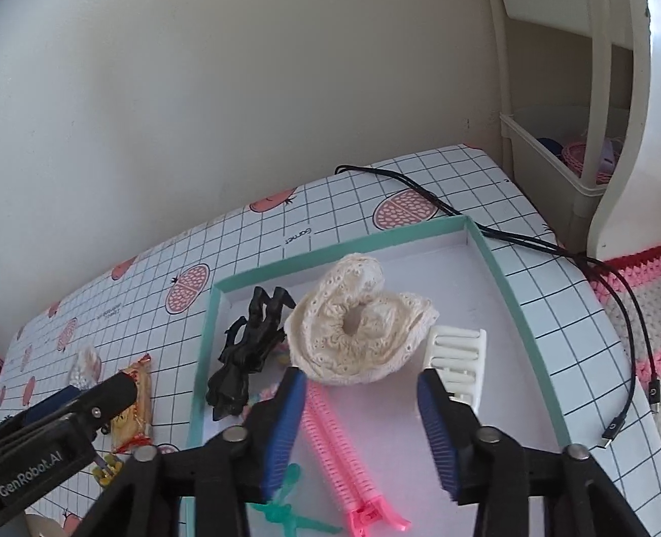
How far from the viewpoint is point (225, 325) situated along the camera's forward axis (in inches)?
10.49

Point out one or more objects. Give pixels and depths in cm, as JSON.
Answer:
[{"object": "white comb", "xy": [459, 357], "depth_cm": 14.1}, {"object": "pink clip", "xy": [348, 463], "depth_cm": 14.4}, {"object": "cream scrunchie", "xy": [353, 326], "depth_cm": 18.3}, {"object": "small teal clip", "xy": [287, 514], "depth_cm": 13.8}, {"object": "tray", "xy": [509, 302], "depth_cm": 17.8}]

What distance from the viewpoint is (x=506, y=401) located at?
0.155 meters

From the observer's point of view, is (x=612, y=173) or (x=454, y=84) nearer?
(x=612, y=173)

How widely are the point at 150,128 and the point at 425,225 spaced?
41.6 cm

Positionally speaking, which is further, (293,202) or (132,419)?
(293,202)

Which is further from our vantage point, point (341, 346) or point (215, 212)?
point (215, 212)

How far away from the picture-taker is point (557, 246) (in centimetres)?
20.3

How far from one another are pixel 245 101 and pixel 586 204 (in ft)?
1.431

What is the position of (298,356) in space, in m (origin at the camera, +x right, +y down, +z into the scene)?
(-0.019, 0.050, 0.174)

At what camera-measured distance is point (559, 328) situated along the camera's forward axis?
0.173 meters

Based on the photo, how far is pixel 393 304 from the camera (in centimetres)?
17.2

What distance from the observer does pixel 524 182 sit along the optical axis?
1.281 feet

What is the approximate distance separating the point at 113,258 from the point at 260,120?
42.0 cm

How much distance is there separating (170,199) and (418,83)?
0.424 meters

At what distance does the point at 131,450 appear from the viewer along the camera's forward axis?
0.202 meters

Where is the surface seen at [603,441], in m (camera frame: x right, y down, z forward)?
(0.163, 0.102, 0.110)

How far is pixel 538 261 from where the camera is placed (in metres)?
0.213
